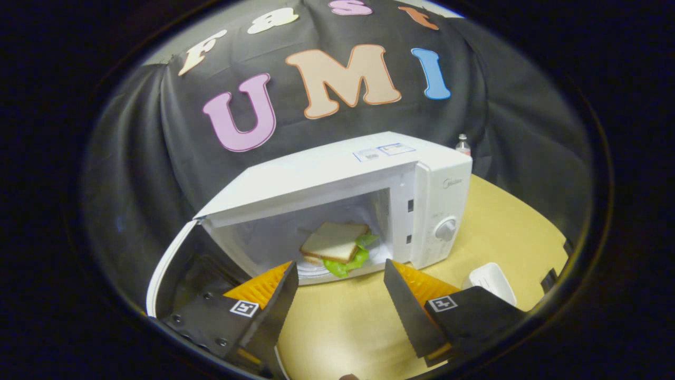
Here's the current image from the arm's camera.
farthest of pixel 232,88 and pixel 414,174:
pixel 232,88
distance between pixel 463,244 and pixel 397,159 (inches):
12.0
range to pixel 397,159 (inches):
8.4
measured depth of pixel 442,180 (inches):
7.1
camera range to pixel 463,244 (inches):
11.9
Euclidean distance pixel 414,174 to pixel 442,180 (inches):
1.5
